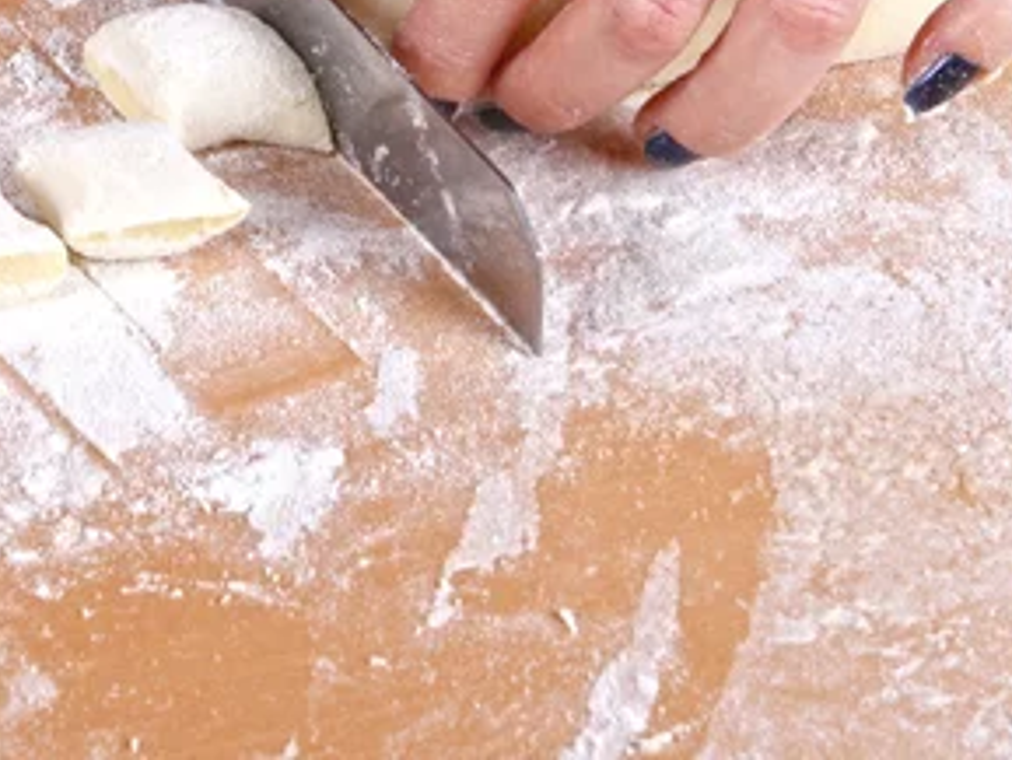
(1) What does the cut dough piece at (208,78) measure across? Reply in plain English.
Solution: The width of the cut dough piece at (208,78) is 24 mm.
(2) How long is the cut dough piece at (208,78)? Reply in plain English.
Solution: The overall length of the cut dough piece at (208,78) works out to 41 mm.
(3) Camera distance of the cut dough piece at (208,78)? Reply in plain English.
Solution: The depth of the cut dough piece at (208,78) is 679 mm.
